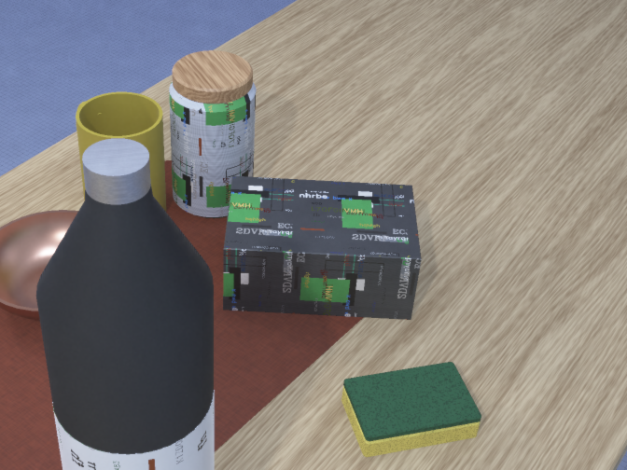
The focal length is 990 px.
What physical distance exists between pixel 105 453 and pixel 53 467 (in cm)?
19.8

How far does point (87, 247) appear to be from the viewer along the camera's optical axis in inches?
17.82

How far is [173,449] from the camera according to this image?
0.52 m

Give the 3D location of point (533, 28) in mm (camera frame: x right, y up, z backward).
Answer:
(276, 260, -1254)

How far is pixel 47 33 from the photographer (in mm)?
2474

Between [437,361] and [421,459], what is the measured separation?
100 millimetres

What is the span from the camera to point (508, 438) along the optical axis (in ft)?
2.41

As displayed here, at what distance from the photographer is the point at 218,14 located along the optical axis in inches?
102.62

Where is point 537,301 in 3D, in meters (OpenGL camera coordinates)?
(0.192, -0.057, -0.853)

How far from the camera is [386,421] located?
2.317 ft

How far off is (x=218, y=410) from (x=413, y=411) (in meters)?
0.14

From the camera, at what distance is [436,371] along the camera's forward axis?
2.453ft

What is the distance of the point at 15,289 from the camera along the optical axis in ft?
2.68

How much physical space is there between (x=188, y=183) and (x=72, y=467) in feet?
1.29

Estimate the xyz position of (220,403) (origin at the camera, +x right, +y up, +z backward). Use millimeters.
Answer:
(-70, -127, -741)

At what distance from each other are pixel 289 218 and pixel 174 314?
0.35 m

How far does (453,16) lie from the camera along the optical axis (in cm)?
126.8

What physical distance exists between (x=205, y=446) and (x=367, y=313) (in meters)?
0.30
